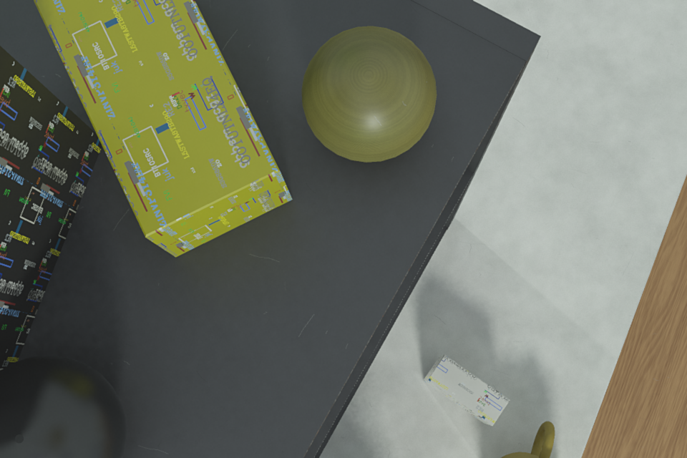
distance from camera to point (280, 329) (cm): 52.3
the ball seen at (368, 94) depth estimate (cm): 47.3
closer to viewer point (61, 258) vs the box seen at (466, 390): point (61, 258)
